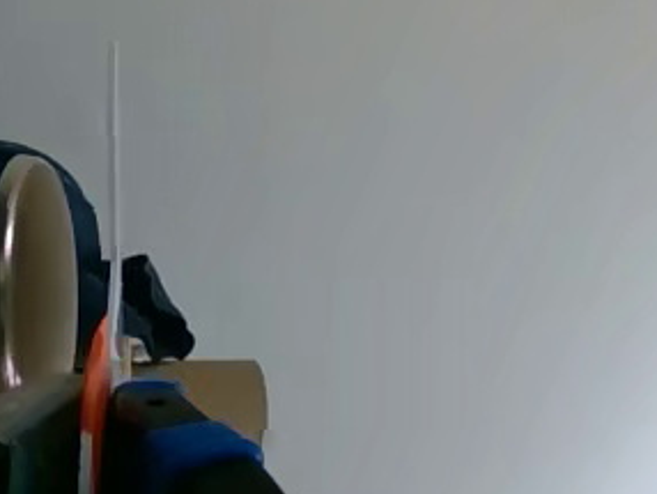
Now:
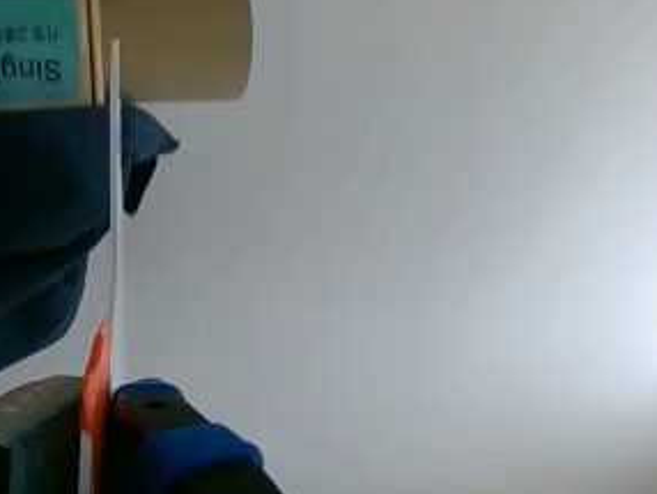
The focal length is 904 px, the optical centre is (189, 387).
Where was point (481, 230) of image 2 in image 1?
out of view
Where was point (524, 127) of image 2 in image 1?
[532, 476]
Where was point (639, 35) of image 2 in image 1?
[627, 394]
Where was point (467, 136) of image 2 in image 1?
[477, 485]
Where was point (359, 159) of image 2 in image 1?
out of view
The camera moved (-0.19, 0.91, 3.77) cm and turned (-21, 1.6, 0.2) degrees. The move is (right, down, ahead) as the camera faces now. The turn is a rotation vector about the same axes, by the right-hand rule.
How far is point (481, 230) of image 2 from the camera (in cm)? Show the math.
Same point in image 1: out of view, so can't triangulate
Estimated depth ≈ 145.3 cm
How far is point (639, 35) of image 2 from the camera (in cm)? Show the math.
Same point in image 1: (627, 394)
Lens distortion: too large to triangulate
Estimated depth ≈ 108.2 cm
